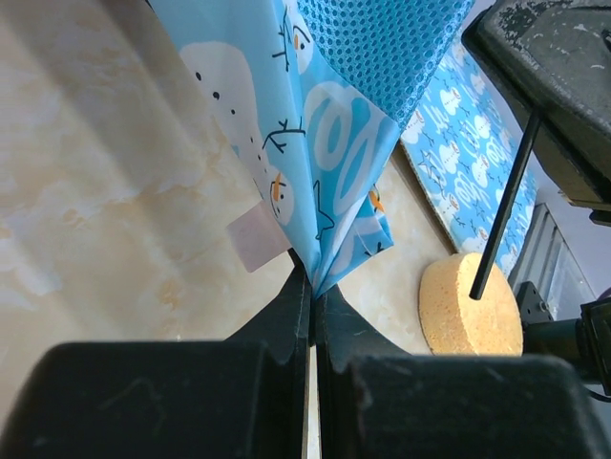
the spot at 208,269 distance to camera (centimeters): 20.9
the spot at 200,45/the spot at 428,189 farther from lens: spot at 428,189
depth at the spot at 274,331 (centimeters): 8.4
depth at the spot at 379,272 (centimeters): 30.1
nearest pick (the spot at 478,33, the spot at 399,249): spot at 478,33
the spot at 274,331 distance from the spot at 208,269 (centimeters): 13.4
